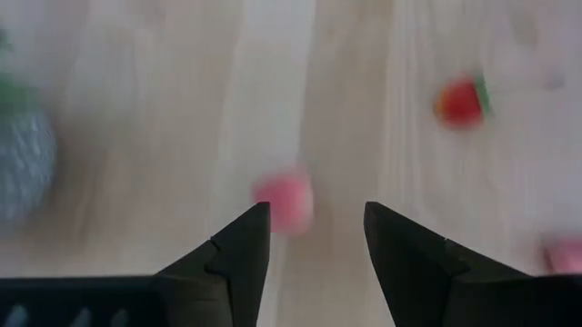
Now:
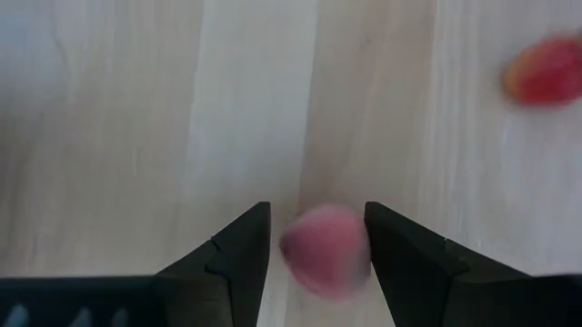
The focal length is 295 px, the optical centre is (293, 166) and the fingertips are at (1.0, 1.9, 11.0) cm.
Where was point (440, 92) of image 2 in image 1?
[392, 114]
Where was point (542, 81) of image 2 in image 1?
[460, 107]
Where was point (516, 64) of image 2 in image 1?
[441, 95]
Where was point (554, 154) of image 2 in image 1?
[472, 159]
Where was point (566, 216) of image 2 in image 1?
[484, 202]
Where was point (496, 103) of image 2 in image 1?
[431, 122]
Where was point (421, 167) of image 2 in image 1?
[381, 167]
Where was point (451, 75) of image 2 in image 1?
[399, 103]
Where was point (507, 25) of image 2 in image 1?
[436, 70]
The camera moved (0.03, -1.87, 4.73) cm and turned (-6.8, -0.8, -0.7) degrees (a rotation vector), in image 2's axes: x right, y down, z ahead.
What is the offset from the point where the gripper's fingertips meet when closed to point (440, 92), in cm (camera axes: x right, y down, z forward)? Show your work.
In image 1: (392, 114)
Lens distortion: small
Corrected for the turn = (392, 114) rotated by (6.8, 0.8, 0.7) degrees = (400, 78)
Parallax in x = 400 − 440 = -40 px
Pixels from centre = 400 − 293 = 107 px
Depth = (focal length × move right − pixels from centre × move ahead) ÷ parallax = (295 × 0.03 − 107 × 4.73) ÷ (-40) = (8.85 − 506.11) ÷ (-40) = -497.26 ÷ (-40) = 12.4 cm
Right of the camera = (x − centre x) × depth ÷ focal length = (440 − 293) × 12.4 ÷ 295 = 6.2 cm
Down from the camera = (y − centre y) × depth ÷ focal length = (92 − 166) × 12.4 ÷ 295 = -3.1 cm
From the fingertips = (right, down, depth) − fingertips = (6.2, -3.1, 12.4) − (1.0, 1.9, 11.0) = (5.2, -5.0, 1.4) cm
If I closed now, would that point be between the fingertips? no
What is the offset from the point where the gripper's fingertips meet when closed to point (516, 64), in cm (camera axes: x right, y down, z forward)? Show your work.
In image 1: (441, 95)
Lens distortion: small
Corrected for the turn = (441, 95) rotated by (6.8, 0.8, 0.7) degrees = (453, 58)
Parallax in x = 453 − 516 = -63 px
Pixels from centre = 453 − 293 = 160 px
Depth = (focal length × move right − pixels from centre × move ahead) ÷ parallax = (295 × 0.03 − 160 × 4.73) ÷ (-63) = (8.85 − 756.8) ÷ (-63) = -747.95 ÷ (-63) = 11.9 cm
Right of the camera = (x − centre x) × depth ÷ focal length = (516 − 293) × 11.9 ÷ 295 = 9.0 cm
Down from the camera = (y − centre y) × depth ÷ focal length = (64 − 166) × 11.9 ÷ 295 = -4.1 cm
From the fingertips = (right, down, depth) − fingertips = (9.0, -4.1, 11.9) − (1.0, 1.9, 11.0) = (8.0, -6.0, 0.9) cm
If I closed now, would that point be between the fingertips? no
